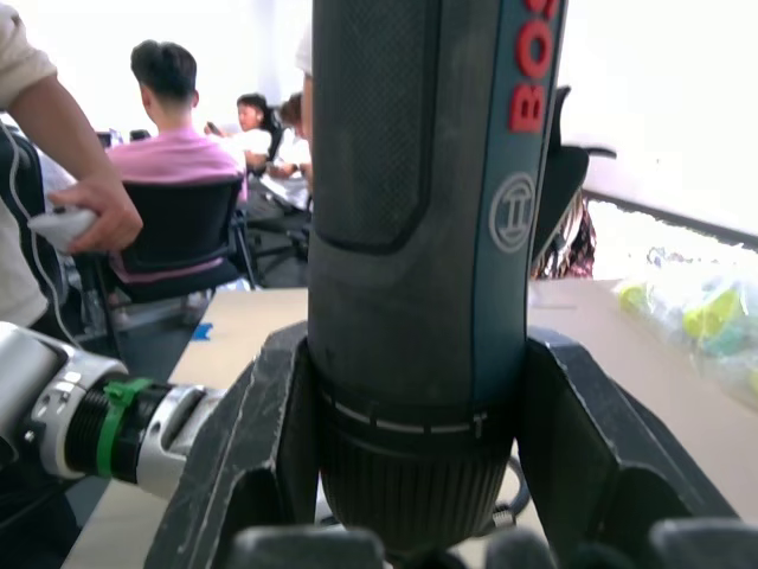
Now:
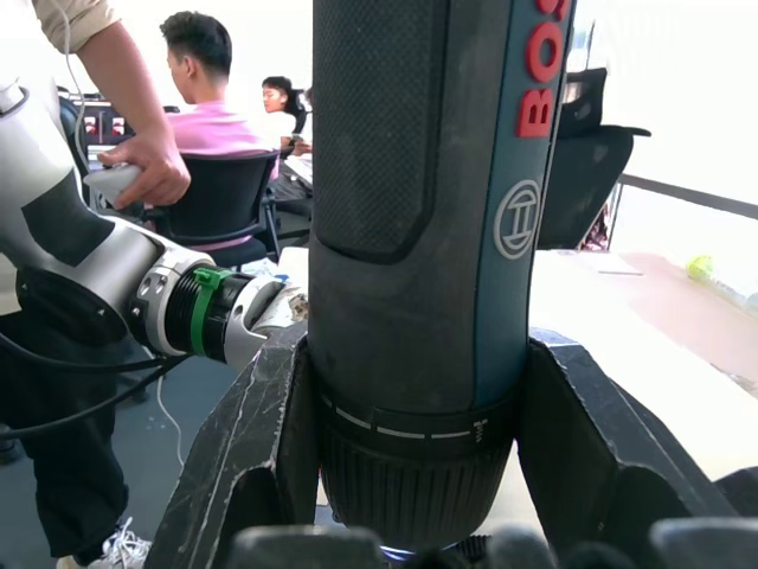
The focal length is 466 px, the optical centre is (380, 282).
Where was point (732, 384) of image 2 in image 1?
hidden
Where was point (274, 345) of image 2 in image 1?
on the gripper
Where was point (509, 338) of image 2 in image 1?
on the gripper
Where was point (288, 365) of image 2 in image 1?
on the gripper
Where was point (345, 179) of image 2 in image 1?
on the gripper
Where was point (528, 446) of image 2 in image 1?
on the gripper
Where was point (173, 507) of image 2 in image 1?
on the gripper
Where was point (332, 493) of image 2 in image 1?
on the gripper
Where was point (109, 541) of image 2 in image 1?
out of view
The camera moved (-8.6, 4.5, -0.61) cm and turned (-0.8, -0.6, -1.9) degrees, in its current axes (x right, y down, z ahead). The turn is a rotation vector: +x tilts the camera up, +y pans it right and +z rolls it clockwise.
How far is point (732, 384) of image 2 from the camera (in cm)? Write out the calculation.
In image 1: hidden, so can't triangulate
Estimated depth ≈ 37.8 cm
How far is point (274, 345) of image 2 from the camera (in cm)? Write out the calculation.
In image 1: it moves with the camera, so can't triangulate
Estimated depth ≈ 8.1 cm
